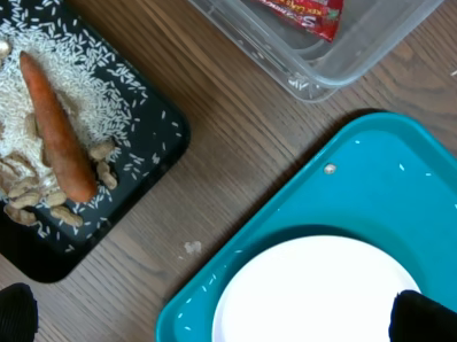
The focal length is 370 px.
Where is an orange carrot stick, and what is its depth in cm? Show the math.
Pixel: (67, 155)
Opposite edges: (20, 52), (87, 201)
Size in the image = sqrt((87 - 20)**2 + (201 - 52)**2) = 163 px
Actual size ~ 13.4 cm
Depth = focal length * actual size / size in the image = 370 * 13.4 / 163 = 30.4 cm
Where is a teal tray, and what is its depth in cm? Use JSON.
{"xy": [401, 200], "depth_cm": 31.8}
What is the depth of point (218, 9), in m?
0.297
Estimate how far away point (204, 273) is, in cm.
33.0
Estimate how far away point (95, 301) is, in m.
0.350
